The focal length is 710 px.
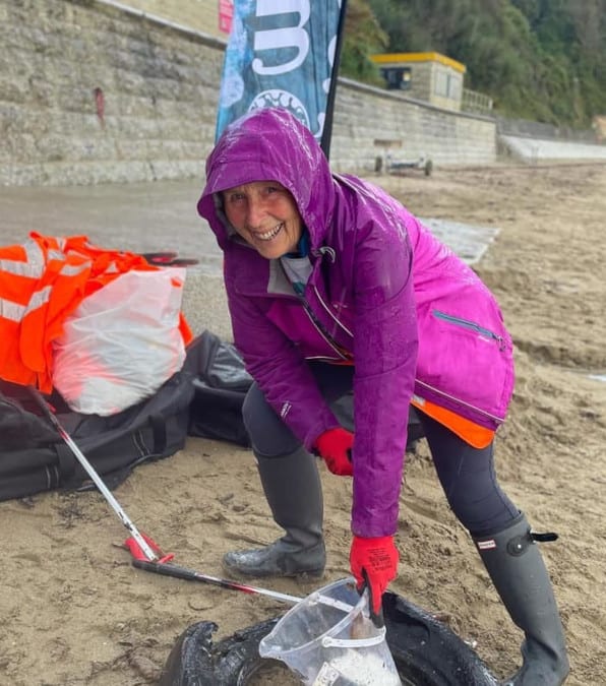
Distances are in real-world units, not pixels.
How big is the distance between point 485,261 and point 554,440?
4.41 meters

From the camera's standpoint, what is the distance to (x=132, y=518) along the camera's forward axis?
8.75 ft

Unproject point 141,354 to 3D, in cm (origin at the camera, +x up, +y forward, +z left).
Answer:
(-5, 301, 68)

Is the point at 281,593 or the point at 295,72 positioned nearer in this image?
the point at 281,593

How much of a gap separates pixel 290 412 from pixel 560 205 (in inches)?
542

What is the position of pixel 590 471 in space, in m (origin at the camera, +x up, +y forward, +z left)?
(-0.59, 3.30, -1.33)

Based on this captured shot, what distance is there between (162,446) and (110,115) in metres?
9.90

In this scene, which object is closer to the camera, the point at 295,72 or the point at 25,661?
the point at 25,661

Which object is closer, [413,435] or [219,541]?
[413,435]

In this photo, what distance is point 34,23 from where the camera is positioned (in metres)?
10.2

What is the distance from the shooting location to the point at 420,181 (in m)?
20.1

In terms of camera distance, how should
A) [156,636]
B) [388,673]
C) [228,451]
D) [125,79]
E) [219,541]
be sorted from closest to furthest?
[388,673] < [156,636] < [219,541] < [228,451] < [125,79]

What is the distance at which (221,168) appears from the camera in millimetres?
1680

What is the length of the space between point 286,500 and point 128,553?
1.99ft

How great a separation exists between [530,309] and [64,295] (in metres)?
4.19

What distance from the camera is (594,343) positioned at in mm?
5129

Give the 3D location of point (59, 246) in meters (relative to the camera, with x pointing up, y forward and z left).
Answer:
(0.43, 3.16, 1.08)

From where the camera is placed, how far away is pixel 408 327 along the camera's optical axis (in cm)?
174

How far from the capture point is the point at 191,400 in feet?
10.3

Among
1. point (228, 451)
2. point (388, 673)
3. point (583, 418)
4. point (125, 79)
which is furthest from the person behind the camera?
point (125, 79)

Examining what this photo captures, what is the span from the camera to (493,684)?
6.03ft

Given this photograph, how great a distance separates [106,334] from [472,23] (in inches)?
2541

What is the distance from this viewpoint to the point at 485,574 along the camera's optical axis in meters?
2.51
